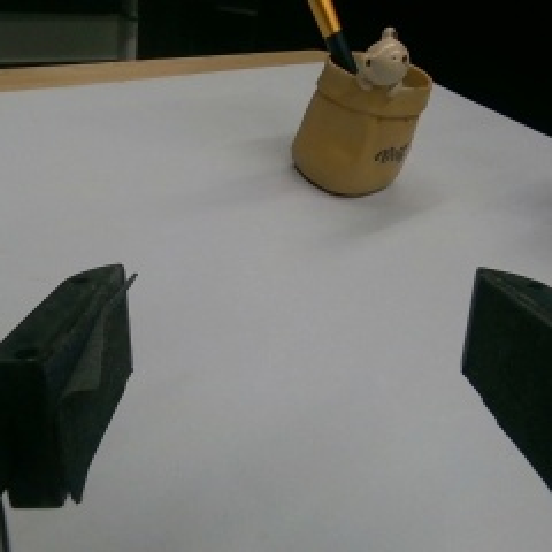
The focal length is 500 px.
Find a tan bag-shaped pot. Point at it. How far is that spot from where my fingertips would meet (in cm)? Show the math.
Where the fingertips would meet: pixel (291, 309), depth ≈ 11.4 cm
Tan bag-shaped pot: pixel (350, 143), depth ≈ 32.7 cm
Forward = object depth - fingertip depth = 32.7 - 11.4 = 21.3 cm
Right of the fingertips ≈ 5.7 cm
Down from the fingertips ≈ -9.5 cm
Distance = √(forward² + right² + down²) = √(21.3² + 5.7² + (-9.5)²) = 24.0 cm
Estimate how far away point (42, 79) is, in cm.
45.8
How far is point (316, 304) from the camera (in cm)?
25.9
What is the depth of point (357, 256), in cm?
30.0
